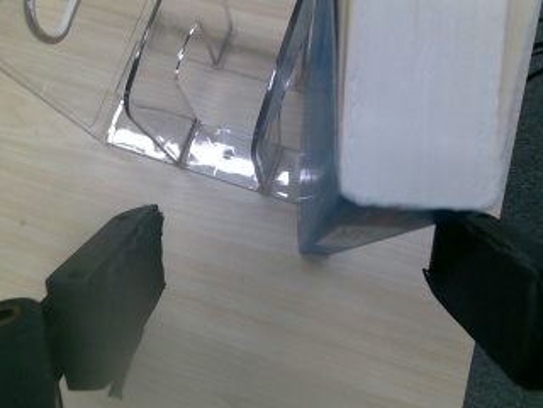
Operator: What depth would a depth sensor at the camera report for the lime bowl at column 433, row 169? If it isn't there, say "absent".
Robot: absent
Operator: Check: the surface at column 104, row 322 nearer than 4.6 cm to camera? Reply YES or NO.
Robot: NO
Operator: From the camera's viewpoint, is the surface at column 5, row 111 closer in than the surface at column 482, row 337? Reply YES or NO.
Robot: NO
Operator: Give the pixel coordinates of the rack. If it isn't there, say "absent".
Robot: column 185, row 102
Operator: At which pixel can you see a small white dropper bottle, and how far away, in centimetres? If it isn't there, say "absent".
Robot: absent
